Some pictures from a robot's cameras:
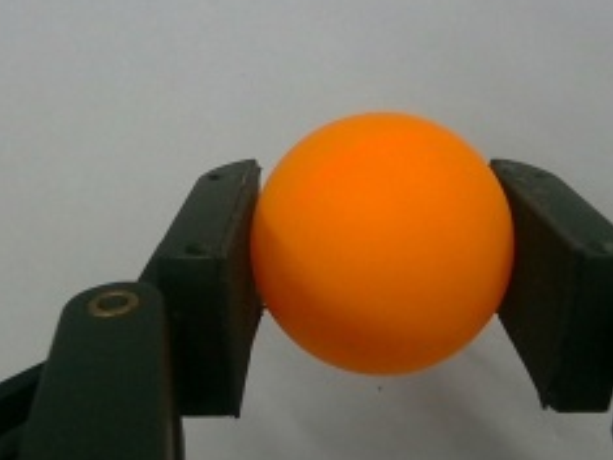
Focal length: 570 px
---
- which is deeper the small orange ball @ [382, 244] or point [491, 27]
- Point [491, 27]
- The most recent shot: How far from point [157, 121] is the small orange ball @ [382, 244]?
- 0.122 m
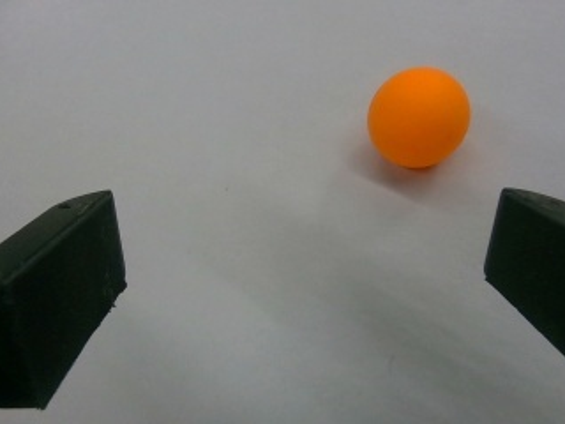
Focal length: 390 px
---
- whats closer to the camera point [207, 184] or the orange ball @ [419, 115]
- The orange ball @ [419, 115]
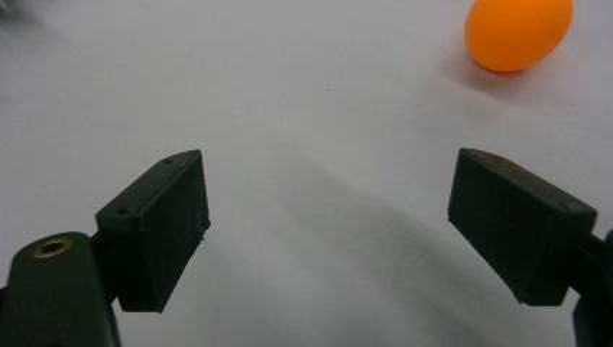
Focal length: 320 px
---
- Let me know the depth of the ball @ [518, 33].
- 0.129 m
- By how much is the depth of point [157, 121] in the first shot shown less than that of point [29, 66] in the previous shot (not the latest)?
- 0.081 m
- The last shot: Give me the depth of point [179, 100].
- 0.191 m
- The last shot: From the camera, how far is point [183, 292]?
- 0.136 m
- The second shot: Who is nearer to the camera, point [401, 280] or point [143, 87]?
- Point [401, 280]
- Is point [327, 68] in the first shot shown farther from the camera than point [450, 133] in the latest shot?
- Yes
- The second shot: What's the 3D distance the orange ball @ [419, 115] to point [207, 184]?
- 0.101 m
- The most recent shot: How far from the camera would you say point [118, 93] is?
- 0.207 m
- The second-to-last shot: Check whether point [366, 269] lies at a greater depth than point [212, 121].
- No
